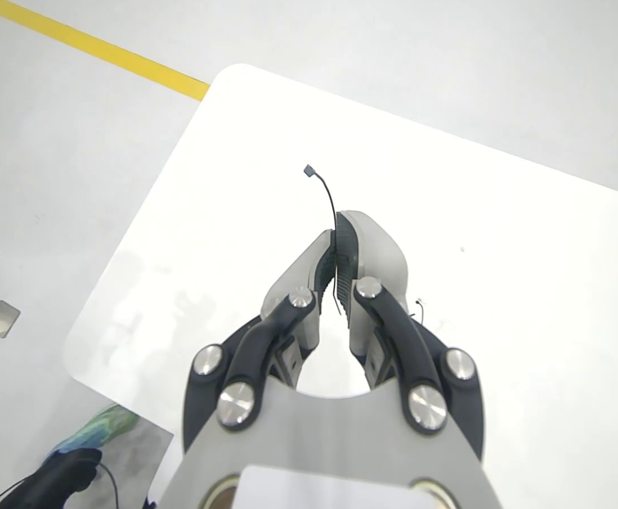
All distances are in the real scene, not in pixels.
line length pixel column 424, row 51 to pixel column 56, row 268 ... 198.1 centimeters.
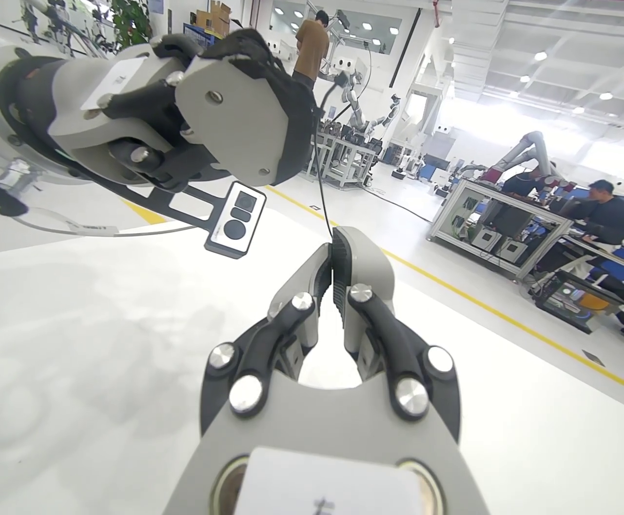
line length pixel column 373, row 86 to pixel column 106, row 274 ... 639.8 centimeters.
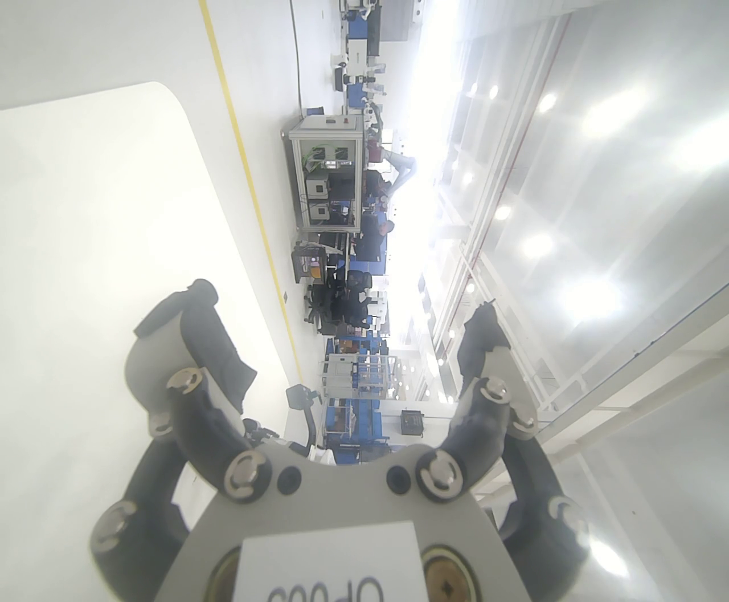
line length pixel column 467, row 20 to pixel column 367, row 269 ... 730.9 centimeters.
